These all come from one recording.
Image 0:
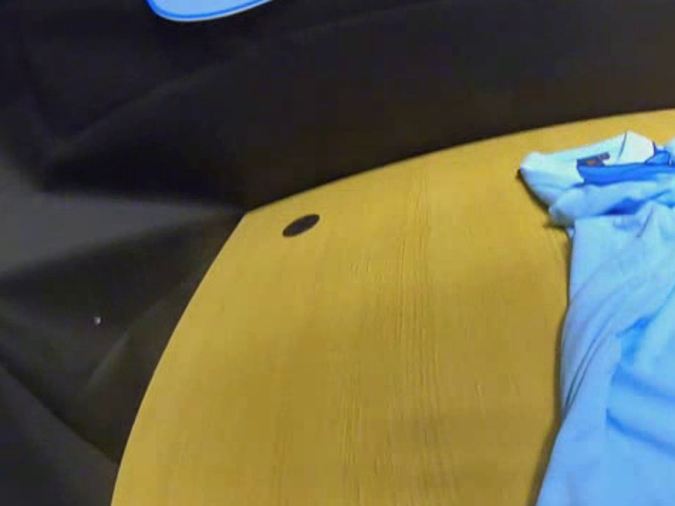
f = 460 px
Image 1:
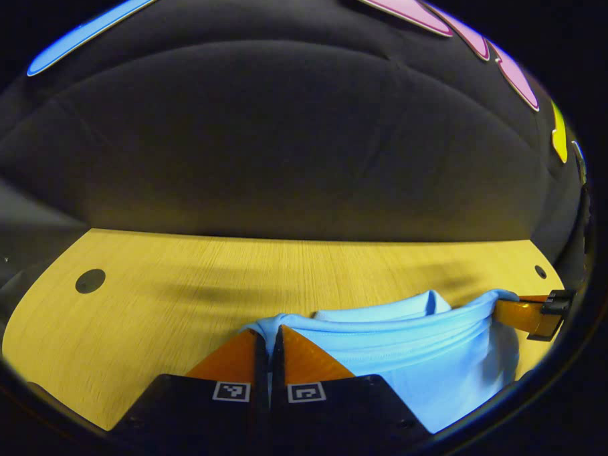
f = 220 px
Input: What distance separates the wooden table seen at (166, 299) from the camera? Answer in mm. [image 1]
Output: 185 mm.
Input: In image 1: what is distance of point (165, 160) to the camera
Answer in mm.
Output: 183 mm.
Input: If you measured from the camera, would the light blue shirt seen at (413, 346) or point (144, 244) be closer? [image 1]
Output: The light blue shirt seen at (413, 346).
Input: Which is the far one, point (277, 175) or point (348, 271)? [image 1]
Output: Point (348, 271).
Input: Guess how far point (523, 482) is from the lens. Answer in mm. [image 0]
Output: 180 mm.
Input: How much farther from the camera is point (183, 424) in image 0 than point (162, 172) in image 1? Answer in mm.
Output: 151 mm.
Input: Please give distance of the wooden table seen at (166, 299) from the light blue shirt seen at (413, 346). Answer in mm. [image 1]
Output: 266 mm.
